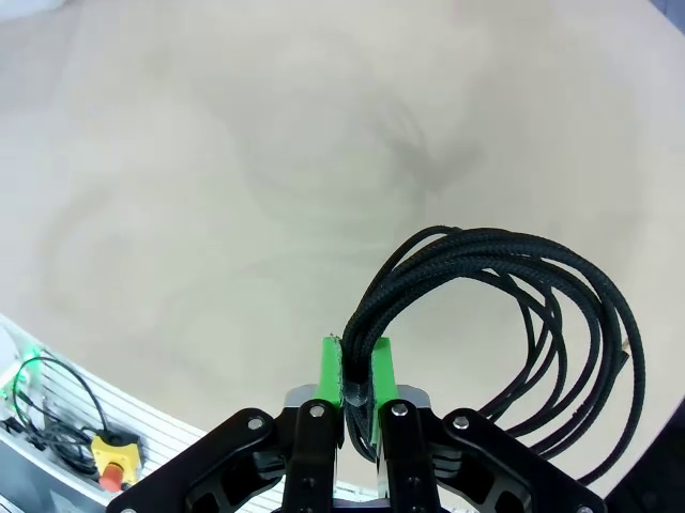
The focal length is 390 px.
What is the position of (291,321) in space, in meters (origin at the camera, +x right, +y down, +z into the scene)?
(-0.044, 0.048, 0.321)

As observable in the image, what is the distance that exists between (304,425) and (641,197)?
361 millimetres

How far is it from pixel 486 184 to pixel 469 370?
16.7cm

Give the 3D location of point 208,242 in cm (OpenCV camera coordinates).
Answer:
(-11.1, -1.8, 30.3)

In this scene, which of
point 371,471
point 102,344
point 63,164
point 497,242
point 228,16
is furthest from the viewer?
point 371,471

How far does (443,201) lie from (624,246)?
0.189 metres

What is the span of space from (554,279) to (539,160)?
189 millimetres

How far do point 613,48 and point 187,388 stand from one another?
51.5 cm

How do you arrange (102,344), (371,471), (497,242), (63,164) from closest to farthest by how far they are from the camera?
(497,242) → (63,164) → (102,344) → (371,471)

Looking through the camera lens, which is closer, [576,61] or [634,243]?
[576,61]

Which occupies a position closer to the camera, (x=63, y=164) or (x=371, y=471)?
(x=63, y=164)

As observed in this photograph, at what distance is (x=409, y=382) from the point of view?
1.104 ft

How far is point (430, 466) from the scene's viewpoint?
81 millimetres

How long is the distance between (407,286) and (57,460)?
33.42 inches

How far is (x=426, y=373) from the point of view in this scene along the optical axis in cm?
33.4

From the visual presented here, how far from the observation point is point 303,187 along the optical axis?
290 mm

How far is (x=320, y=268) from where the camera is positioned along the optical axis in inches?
12.11

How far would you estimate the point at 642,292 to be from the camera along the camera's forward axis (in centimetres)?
30.9

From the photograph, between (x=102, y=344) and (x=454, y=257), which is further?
(x=102, y=344)

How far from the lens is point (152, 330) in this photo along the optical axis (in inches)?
12.93

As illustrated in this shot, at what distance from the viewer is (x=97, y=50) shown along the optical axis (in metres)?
0.255

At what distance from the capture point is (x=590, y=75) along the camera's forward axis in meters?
0.255

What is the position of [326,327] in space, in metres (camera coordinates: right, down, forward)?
(-0.014, 0.053, 0.322)
